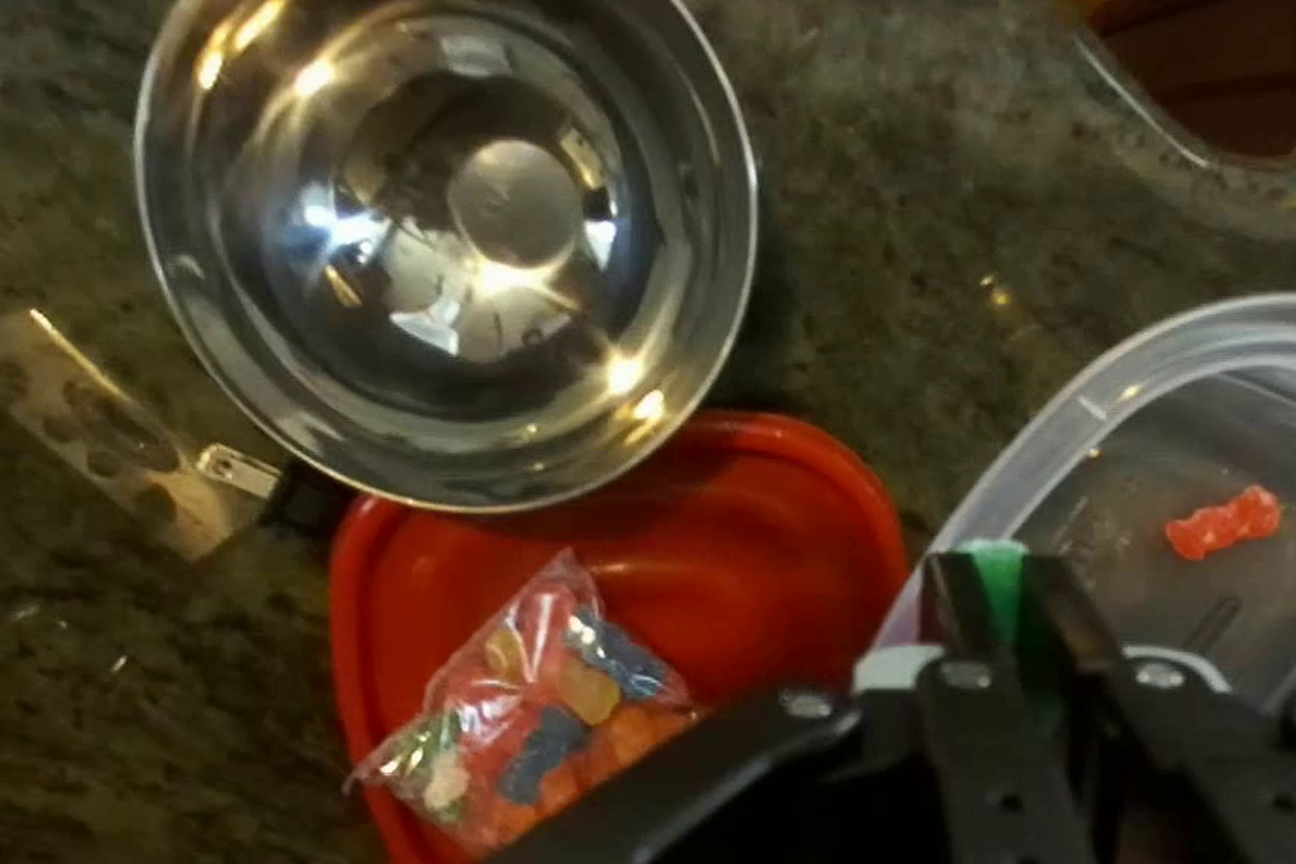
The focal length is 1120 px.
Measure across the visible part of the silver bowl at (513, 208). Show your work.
Actual span: about 11.9 cm
Edges: (147, 236), (754, 236)
Span in pixels = 754 - 147 = 607 px
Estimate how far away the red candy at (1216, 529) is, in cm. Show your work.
Actual span: about 3.0 cm
Edges: (1171, 549), (1279, 502)
Span in pixels = sqrt((1279 - 1171)^2 + (549 - 502)^2) = 118 px
Distance from the camera = focal length * actual span / span in pixels = 1120 * 3.0 / 118 = 28.5 cm
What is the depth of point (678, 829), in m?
0.100
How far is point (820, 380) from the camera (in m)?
0.295
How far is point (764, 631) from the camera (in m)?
0.306
